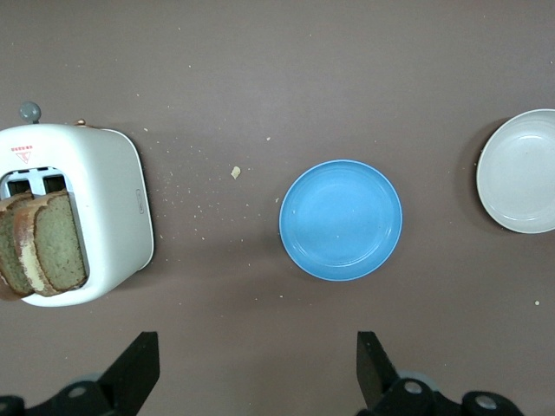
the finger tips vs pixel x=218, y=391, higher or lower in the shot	Higher.
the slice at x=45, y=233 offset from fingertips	Left by 23.3 centimeters, up by 2.4 centimeters, forward by 18.3 centimeters.
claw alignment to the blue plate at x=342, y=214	Right by 11.2 centimeters, up by 2.3 centimeters.
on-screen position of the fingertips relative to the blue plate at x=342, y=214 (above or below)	Below.
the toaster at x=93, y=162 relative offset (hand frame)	Left by 21.6 centimeters, up by 10.1 centimeters, forward by 24.7 centimeters.
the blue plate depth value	55.8 centimeters.
